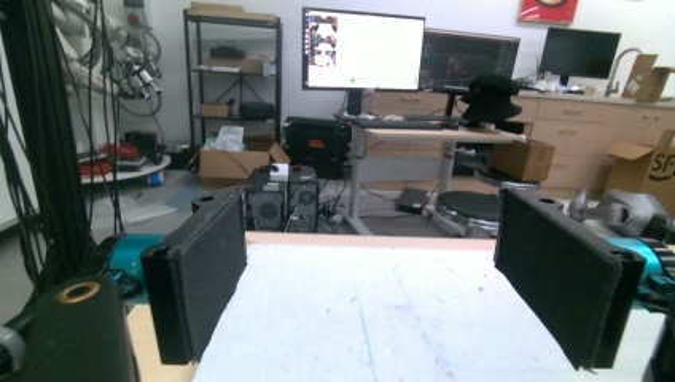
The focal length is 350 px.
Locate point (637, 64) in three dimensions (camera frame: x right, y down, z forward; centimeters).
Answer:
(237.3, -100.0, 271.7)

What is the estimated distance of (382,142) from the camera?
8.750 feet

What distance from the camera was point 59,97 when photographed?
3.000ft

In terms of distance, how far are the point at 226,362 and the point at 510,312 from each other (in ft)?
0.913

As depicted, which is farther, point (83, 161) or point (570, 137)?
point (570, 137)

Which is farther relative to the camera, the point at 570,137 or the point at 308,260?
the point at 570,137

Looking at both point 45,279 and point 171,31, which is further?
point 171,31

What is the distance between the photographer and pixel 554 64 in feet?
9.685

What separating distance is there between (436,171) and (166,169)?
7.190 ft

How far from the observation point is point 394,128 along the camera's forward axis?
1.591 m

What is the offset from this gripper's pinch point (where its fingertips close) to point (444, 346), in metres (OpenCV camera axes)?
(0.084, 0.129, 0.188)

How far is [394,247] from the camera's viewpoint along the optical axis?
19.18 inches

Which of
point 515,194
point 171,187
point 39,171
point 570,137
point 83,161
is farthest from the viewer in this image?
point 570,137

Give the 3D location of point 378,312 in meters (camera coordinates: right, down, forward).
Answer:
(0.040, 0.120, 0.340)

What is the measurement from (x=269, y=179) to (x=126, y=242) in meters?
1.605

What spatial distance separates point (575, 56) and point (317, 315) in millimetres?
3559

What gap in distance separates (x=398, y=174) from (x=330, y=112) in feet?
4.356

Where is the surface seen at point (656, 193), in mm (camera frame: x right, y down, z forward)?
(2269, 20, 2441)

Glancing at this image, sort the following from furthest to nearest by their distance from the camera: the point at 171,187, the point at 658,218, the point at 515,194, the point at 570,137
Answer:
the point at 570,137 > the point at 171,187 > the point at 658,218 > the point at 515,194

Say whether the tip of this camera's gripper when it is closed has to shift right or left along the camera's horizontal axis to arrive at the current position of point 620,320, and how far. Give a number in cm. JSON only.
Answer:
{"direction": "right", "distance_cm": 4.6}

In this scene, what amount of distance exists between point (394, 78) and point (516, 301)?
1562 millimetres

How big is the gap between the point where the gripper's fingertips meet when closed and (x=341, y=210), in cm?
212.3

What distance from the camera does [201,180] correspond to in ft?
8.855

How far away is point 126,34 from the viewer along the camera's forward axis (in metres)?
2.647

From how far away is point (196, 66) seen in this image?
2959mm

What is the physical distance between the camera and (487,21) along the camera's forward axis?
2.984 m

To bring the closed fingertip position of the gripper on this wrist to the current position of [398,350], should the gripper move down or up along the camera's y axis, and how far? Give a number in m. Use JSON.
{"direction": "down", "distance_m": 0.129}
